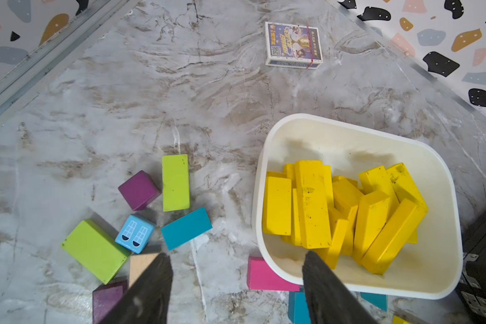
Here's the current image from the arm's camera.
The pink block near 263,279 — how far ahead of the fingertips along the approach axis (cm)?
8.6 cm or so.

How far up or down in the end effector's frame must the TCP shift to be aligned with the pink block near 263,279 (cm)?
It's 14.8 cm down.

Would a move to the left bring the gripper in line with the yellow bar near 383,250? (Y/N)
N

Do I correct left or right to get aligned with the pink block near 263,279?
Going by the photo, right.

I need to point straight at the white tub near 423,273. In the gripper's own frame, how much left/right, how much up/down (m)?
The gripper should go 0.217 m right and 0.151 m down.

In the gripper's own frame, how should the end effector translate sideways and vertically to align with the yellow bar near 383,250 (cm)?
Move 16.8 cm right and 12.6 cm down.

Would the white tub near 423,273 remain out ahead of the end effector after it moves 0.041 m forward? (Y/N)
Y

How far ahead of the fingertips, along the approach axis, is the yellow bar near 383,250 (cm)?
Around 10.3 cm to go.

